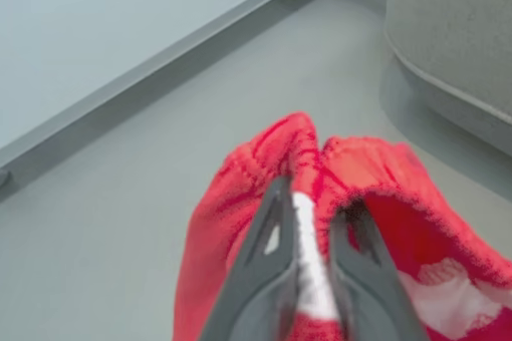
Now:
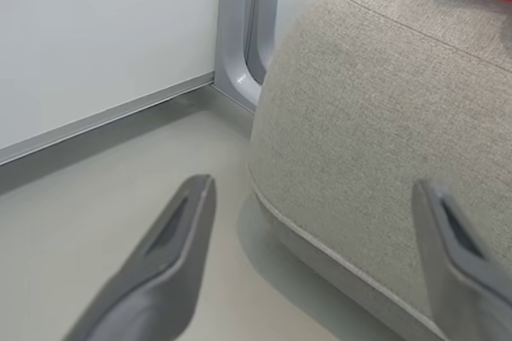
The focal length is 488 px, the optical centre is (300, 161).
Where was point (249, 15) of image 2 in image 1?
out of view
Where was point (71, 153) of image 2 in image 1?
[215, 50]
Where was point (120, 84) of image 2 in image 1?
out of view
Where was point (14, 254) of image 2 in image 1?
[187, 142]
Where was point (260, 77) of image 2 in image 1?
out of view
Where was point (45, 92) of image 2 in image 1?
out of view
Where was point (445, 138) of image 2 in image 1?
out of view
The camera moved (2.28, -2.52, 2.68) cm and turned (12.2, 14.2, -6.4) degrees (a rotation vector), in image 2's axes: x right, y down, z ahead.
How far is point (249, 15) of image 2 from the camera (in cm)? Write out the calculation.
In image 1: out of view, so can't triangulate
Depth ≈ 72.2 cm
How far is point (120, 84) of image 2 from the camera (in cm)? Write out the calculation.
In image 1: out of view, so can't triangulate
Depth ≈ 60.8 cm
